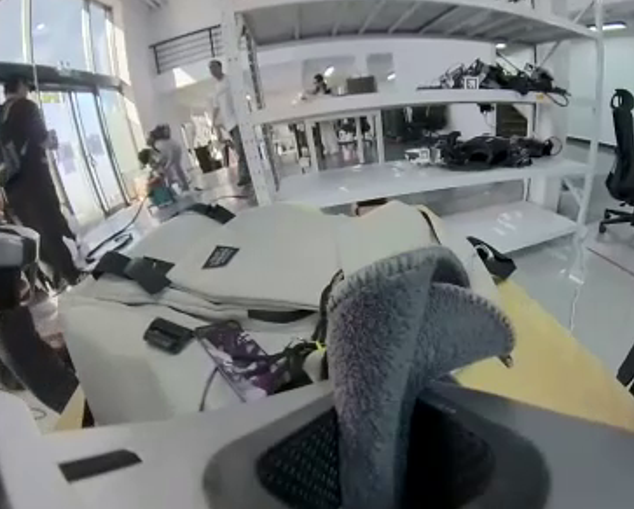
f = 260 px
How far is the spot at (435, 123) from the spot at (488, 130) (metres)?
approx. 1.33 m
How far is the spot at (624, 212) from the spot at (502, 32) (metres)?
approx. 1.79 m
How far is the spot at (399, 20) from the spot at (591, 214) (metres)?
approx. 2.39 m
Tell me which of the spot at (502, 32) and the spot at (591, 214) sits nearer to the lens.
the spot at (502, 32)
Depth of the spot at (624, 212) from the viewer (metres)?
approx. 1.24 m
